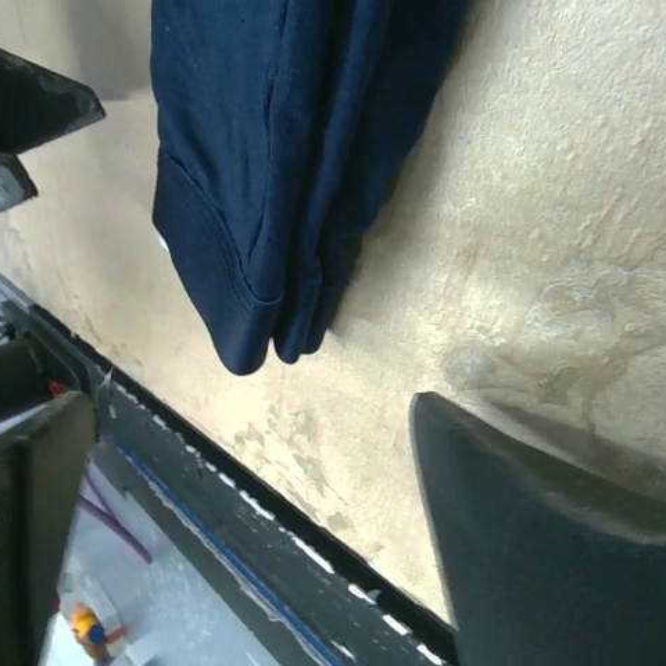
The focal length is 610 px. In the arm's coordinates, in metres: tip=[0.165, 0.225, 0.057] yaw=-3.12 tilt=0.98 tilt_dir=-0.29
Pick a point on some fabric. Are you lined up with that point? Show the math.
Fabric: pixel (293, 82)
Going straight down, the gripper lands at: (388, 338)
Gap right in the picture ~ -0.007 m
Gap up in the picture ~ 0.072 m
Picture right, in the arm's axes = (cos(yaw), sin(yaw)) = (cos(-3.12), sin(-3.12)) = (-1.000, -0.022)
Picture up, in the arm's axes = (-sin(yaw), cos(yaw)) = (0.022, -1.000)
Move = gap right * picture right + gap up * picture up = -0.007 * (-1.000, -0.022) + 0.072 * (0.022, -1.000) = (0.009, -0.072) m
New position = tip + move = (0.165, 0.225) + (0.009, -0.072) = (0.174, 0.153) m
Distance to move = sqrt(0.009**2 + (-0.072)**2) = 0.073 m
Lined up (within 0.02 m)? 0.073 >= 0.02, so no
